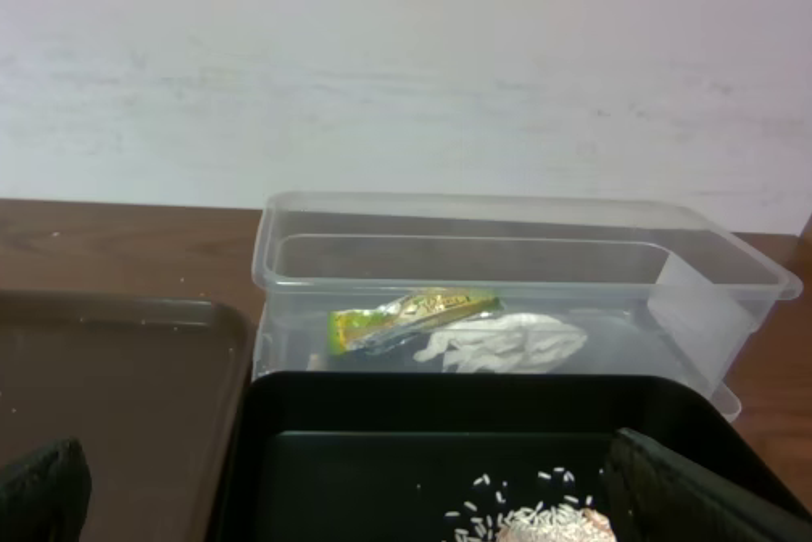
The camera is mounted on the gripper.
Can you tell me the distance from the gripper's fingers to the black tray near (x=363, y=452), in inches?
Roughly 8.8 in.
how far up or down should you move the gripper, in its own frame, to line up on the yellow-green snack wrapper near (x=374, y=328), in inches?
Move the gripper 4.3 in down.
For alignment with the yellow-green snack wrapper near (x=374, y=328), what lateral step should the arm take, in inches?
Approximately 1.0 in right.
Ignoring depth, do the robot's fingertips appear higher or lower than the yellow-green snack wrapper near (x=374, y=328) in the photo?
In the photo, the robot's fingertips appear lower than the yellow-green snack wrapper near (x=374, y=328).
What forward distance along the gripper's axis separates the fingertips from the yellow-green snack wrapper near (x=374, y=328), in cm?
Roughly 25.6 cm ahead of the tips.
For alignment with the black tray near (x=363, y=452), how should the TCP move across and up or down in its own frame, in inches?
Shift 0.6 in right and 5.7 in down.
